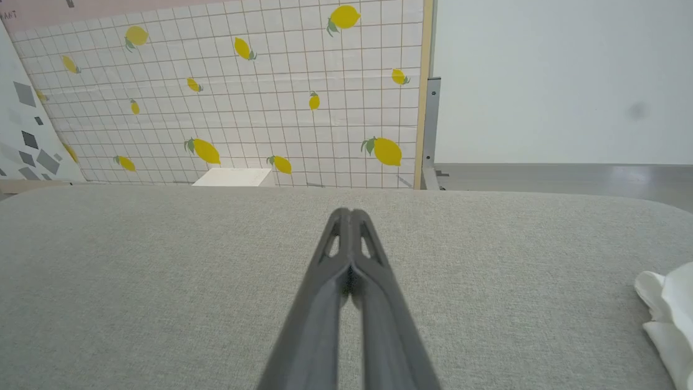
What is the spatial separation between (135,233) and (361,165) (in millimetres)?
673

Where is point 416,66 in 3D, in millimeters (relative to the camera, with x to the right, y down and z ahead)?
(178, -323, 773)

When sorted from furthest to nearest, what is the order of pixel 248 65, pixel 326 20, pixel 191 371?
pixel 248 65 > pixel 326 20 > pixel 191 371

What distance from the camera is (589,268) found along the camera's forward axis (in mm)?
275

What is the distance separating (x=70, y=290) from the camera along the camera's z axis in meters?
0.277

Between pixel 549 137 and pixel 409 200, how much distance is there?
2.782 ft

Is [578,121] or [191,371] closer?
[191,371]

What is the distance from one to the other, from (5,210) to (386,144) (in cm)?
81.3

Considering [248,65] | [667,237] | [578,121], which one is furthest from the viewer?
[578,121]

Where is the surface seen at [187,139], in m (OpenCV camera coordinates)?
(-0.523, -0.182, 0.995)

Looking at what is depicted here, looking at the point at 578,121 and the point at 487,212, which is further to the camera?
the point at 578,121

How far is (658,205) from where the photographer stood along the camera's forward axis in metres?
0.374

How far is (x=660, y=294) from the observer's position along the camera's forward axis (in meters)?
0.228

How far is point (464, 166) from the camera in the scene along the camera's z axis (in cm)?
108.7

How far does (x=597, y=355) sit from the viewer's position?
8.16 inches

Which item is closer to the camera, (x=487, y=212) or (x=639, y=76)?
(x=487, y=212)

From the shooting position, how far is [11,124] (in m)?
1.076

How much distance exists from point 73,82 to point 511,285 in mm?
1311

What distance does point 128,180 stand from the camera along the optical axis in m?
1.133

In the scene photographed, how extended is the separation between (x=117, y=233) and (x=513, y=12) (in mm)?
1030

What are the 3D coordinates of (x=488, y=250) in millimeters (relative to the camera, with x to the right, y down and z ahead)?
(137, 54, 300)

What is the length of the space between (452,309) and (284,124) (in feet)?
2.568

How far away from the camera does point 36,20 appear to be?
2.759 ft
